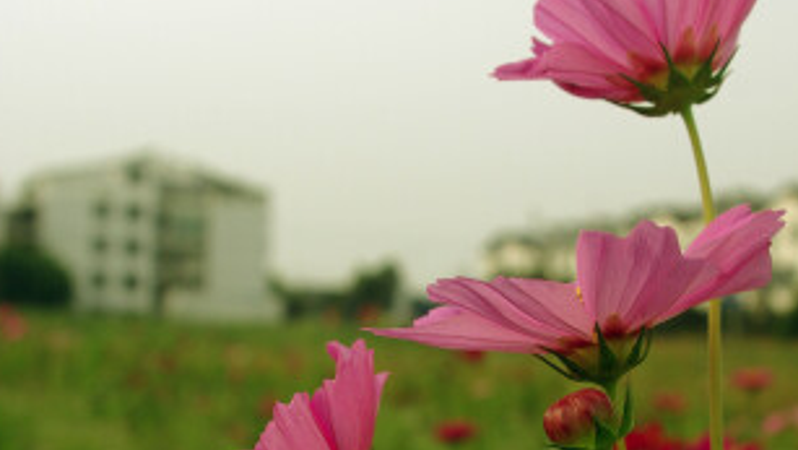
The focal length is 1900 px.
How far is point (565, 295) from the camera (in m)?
0.325
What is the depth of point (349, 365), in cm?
32.9
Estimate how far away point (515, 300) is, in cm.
32.3
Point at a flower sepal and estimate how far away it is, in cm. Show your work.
Location: (677, 87)
Endpoints: (619, 107), (729, 66)
Span in the image = sqrt((729 - 619)^2 + (107 - 66)^2) = 117 px
True span ≈ 2.1 cm
Depth = focal length * true span / span in the image = 1900 * 2.1 / 117 = 34.1 cm
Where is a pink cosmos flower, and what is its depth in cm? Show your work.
Location: (601, 290)
Endpoints: (378, 331), (783, 222)
Span in the image = sqrt((783 - 378)^2 + (331 - 222)^2) = 419 px
True span ≈ 7.2 cm
Depth = focal length * true span / span in the image = 1900 * 7.2 / 419 = 32.6 cm
